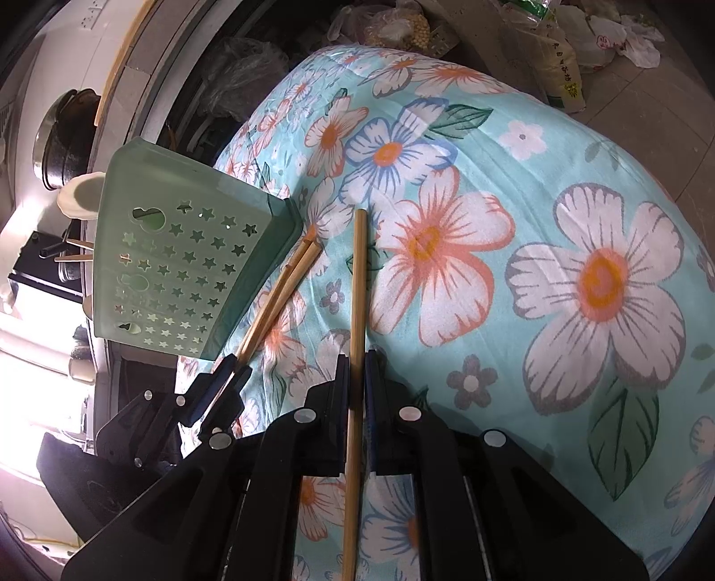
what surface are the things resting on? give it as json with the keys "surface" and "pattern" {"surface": "light blue cloth-like covering", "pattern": "floral"}
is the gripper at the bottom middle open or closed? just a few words nearly closed
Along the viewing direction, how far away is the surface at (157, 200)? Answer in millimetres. 130 millimetres
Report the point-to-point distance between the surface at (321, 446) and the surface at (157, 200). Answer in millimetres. 163 millimetres
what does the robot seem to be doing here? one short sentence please it seems to be picking up chopsticks, probably to put them in the green basket.
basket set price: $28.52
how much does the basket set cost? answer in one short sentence the basket set costs $28.52.
